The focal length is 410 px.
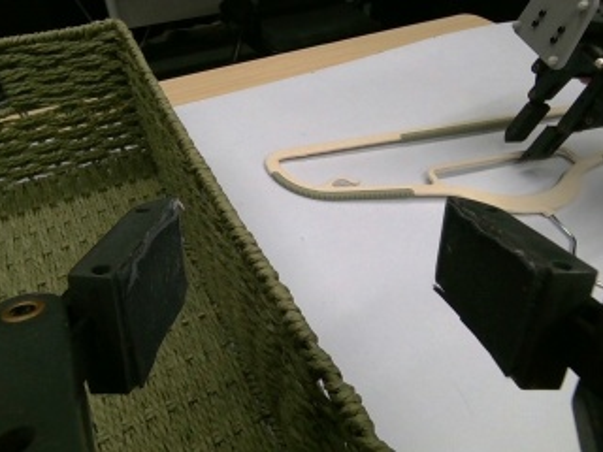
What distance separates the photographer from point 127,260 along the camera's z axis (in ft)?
0.239

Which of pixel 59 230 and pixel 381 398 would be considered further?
pixel 59 230

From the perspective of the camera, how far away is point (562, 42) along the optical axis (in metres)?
0.284

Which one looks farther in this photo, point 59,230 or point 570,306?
point 59,230

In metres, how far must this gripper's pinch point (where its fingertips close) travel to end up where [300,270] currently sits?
0.185

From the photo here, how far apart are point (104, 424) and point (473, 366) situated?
0.213 m

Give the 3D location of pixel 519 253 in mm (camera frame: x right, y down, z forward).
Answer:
(41, 5, 78)

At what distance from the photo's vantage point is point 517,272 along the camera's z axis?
3.04 inches

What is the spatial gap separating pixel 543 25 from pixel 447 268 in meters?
0.285

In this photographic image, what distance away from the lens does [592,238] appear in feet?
1.085

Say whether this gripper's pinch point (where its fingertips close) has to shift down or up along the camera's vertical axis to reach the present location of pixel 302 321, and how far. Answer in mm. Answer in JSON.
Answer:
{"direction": "down", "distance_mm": 23}

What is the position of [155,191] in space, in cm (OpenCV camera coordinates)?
(-12.3, -2.9, 33.9)

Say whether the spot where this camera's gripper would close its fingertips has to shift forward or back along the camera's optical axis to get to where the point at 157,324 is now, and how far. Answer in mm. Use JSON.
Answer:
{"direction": "back", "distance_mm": 29}

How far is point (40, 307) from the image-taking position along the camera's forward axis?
68 mm

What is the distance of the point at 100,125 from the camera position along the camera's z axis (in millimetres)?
335

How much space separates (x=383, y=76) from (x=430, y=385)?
0.383 metres

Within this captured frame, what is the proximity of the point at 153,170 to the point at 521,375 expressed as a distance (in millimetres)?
334

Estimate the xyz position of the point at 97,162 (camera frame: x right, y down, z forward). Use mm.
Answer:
(-181, -56, 354)

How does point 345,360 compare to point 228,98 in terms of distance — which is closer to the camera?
point 345,360

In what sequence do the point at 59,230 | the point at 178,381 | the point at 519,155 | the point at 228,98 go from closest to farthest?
the point at 178,381, the point at 59,230, the point at 519,155, the point at 228,98

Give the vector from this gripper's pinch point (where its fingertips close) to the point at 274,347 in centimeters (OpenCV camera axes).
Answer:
(-1.6, 3.9, 4.3)

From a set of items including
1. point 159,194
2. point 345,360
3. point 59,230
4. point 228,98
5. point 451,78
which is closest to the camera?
point 345,360

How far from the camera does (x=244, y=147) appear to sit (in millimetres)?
393

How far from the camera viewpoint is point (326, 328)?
265 millimetres

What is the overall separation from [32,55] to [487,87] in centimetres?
46.4

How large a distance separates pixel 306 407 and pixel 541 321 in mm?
93

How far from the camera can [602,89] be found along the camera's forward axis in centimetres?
31.0
